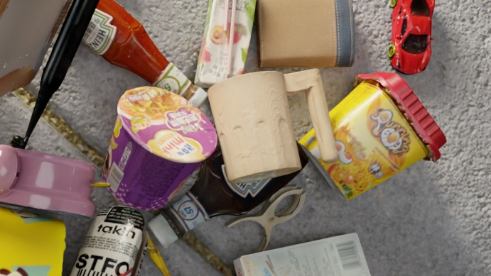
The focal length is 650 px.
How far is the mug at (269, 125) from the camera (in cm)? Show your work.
Edge pixels: (217, 134), (328, 110)
Actual size ~ 12.2 cm
Size in the image = sqrt((328 - 217)**2 + (134 - 110)**2) = 114 px
Depth = focal length * actual size / size in the image = 650 * 12.2 / 114 = 69.6 cm
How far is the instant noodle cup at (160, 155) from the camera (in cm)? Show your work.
Edge pixels: (153, 86), (153, 210)
Actual size ~ 13.4 cm
Size in the image = 210 - 86 = 124 px
Depth = focal length * actual size / size in the image = 650 * 13.4 / 124 = 70.2 cm
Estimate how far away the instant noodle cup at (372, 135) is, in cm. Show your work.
Edge pixels: (321, 172), (419, 100)
Actual size ~ 13.9 cm
Size in the image = sqrt((419 - 321)**2 + (172 - 100)**2) = 122 px
Depth = focal length * actual size / size in the image = 650 * 13.9 / 122 = 74.1 cm
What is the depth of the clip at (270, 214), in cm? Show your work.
Edge pixels: (306, 196), (258, 250)
Actual size ~ 8.5 cm
Size in the image = sqrt((306 - 258)**2 + (250 - 196)**2) = 72 px
Depth = focal length * actual size / size in the image = 650 * 8.5 / 72 = 76.7 cm
